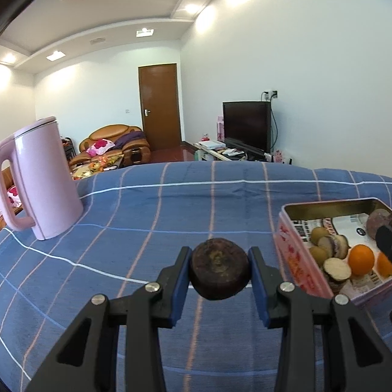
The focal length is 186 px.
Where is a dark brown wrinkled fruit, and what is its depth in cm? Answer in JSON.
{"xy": [219, 271], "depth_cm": 9.7}
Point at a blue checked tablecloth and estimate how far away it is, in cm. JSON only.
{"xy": [195, 204], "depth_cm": 29.4}
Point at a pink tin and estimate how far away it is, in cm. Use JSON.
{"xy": [298, 265], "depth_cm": 17.1}
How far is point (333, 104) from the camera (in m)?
0.916
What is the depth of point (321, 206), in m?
0.238
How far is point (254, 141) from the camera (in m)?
1.610
